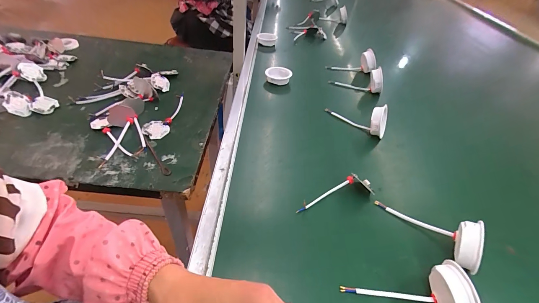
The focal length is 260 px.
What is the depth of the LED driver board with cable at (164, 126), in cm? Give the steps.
Opposite edges: (142, 131), (183, 98)
Actual span ≈ 12.1 cm
Span in the image = √((183 − 142)² + (131 − 98)²) = 53 px
Depth = focal length × actual span / span in the image = 260 × 12.1 / 53 = 59.4 cm
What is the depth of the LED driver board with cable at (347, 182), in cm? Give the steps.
Opposite edges: (295, 212), (374, 192)
Actual span ≈ 13.7 cm
Span in the image = √((374 − 295)² + (212 − 192)²) = 81 px
Depth = focal length × actual span / span in the image = 260 × 13.7 / 81 = 44.0 cm
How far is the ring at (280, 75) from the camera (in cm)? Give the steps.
Opposite edges: (264, 74), (292, 74)
Actual span ≈ 7.8 cm
Span in the image = 292 − 264 = 28 px
Depth = focal length × actual span / span in the image = 260 × 7.8 / 28 = 72.4 cm
